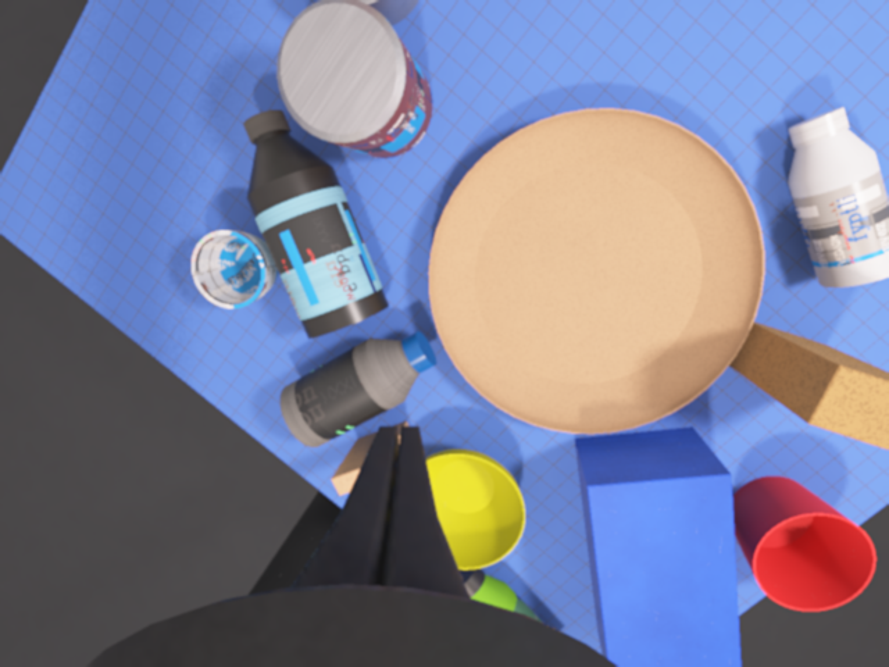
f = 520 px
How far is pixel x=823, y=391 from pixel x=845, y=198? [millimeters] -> 133
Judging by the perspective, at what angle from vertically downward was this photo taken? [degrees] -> 16
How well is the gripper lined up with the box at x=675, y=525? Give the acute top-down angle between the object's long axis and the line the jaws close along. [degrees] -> 80
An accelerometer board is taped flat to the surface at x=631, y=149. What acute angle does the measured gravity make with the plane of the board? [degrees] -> 63
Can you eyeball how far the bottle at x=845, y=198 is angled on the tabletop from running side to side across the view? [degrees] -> 66
